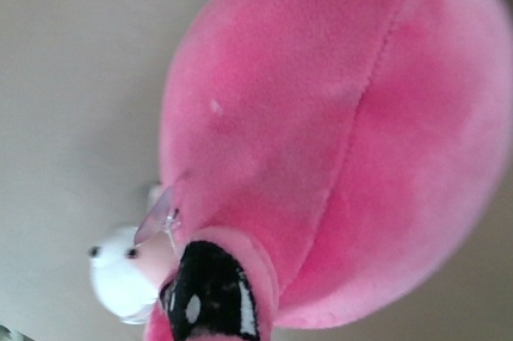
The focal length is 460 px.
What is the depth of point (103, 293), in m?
0.498
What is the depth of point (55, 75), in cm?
51.5
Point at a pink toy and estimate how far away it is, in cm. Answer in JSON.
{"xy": [340, 103], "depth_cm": 14.1}
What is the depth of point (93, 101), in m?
0.528
